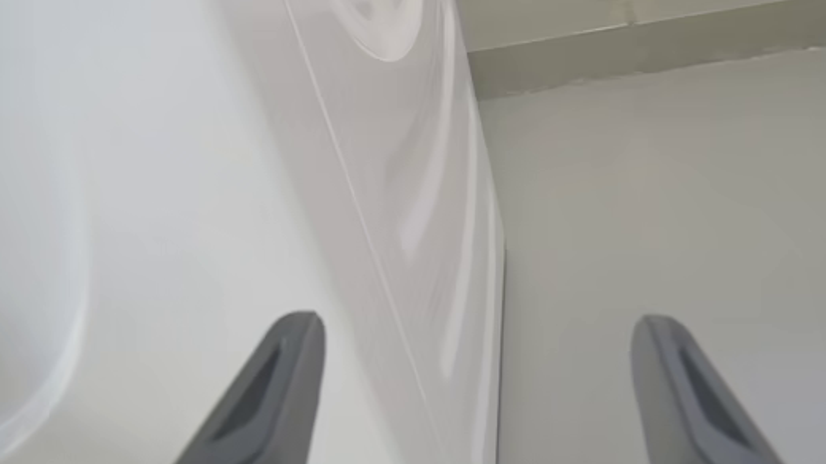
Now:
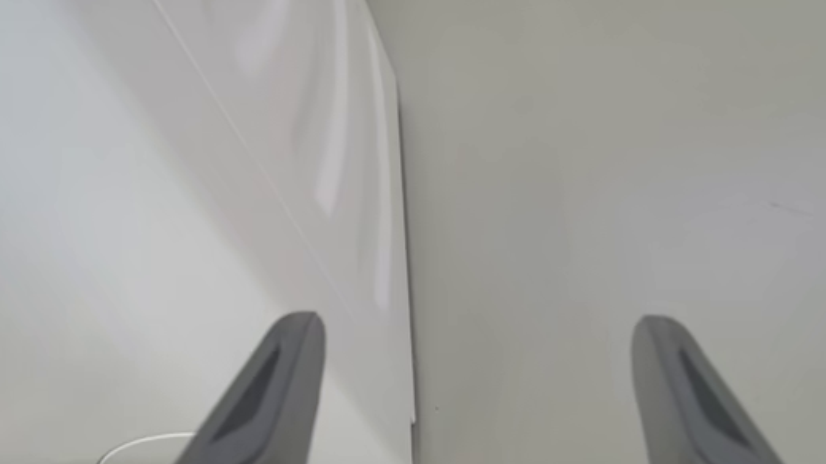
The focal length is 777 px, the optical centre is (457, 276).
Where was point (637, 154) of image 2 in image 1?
[734, 349]
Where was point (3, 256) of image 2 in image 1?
[175, 397]
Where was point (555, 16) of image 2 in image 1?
[663, 197]
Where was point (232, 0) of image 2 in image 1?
[403, 187]
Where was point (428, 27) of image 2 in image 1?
[539, 188]
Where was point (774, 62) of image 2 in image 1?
out of view
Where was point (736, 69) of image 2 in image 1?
out of view
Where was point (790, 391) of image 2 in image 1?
out of view
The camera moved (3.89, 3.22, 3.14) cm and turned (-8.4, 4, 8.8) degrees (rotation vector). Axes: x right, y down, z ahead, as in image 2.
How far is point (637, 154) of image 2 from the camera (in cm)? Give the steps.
Same point in image 1: (734, 349)
Lens distortion: small
Without the rotation = (734, 349) rotated by (8.4, -4, -8.8) degrees = (674, 197)
Disparity in y = 197 - 154 = 43 px
Pixels from centre = 197 - 276 = -79 px
Depth = (focal length * move down - pixels from centre * move ahead) / disparity = (777 * 3.22 - (-79) * 3.14) / 43 = (2501.94 - (-248.06)) / 43 = 2750 / 43 = 64.0 cm
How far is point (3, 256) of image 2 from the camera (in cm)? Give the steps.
Same point in image 1: (175, 397)
Lens distortion: small
Without the rotation = (175, 397) rotated by (8.4, -4, -8.8) degrees = (131, 330)
Disparity in x = 131 - 3 = 128 px
Pixels from centre = 131 - 457 = -326 px
Depth = (focal length * move right - pixels from centre * move ahead) / disparity = (777 * 3.89 - (-326) * 3.14) / 128 = (3022.53 - (-1023.64)) / 128 = 4046.17 / 128 = 31.6 cm
